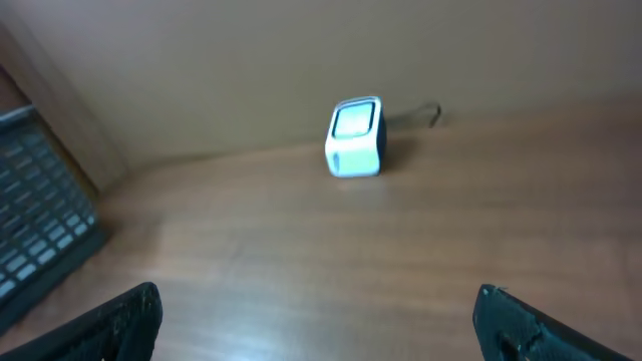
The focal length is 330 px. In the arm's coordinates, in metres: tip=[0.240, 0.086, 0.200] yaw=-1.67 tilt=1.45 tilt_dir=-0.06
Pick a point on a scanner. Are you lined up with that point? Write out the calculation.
Scanner: at (354, 137)
Going straight down, the gripper lands: below the picture
Offset right in the picture ≈ 0.009 m
Offset up in the picture ≈ 0.422 m
Picture right, in the arm's axes = (cos(yaw), sin(yaw)) = (cos(-1.67), sin(-1.67)) = (-0.099, -0.995)
Picture up, in the arm's axes = (-sin(yaw), cos(yaw)) = (0.995, -0.099)
Move = offset right × picture right + offset up × picture up = 0.009 × (-0.099, -0.995) + 0.422 × (0.995, -0.099) = (0.419, -0.051) m
New position = tip + move = (0.240, 0.086) + (0.419, -0.051) = (0.659, 0.035) m
Distance to move = √(0.419² + (-0.051)²) = 0.422 m
Lined up (within 0.02 m)? 0.422 ≥ 0.02, so no
